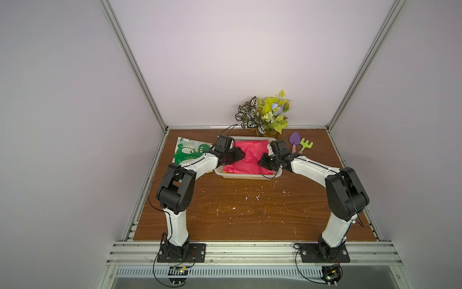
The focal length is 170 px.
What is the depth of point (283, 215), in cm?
85.4
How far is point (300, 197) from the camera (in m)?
0.92
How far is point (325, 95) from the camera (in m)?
1.05
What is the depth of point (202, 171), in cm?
61.3
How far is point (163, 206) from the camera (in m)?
0.54
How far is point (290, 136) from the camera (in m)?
1.17
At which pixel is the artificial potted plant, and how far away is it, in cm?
(267, 116), 96.0 cm
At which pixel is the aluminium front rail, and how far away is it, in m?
(286, 253), 0.761 m
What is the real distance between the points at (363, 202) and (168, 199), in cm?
56.9
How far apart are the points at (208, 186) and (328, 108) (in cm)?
89.2
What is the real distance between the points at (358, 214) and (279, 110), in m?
0.59
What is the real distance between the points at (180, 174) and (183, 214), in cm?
14.6
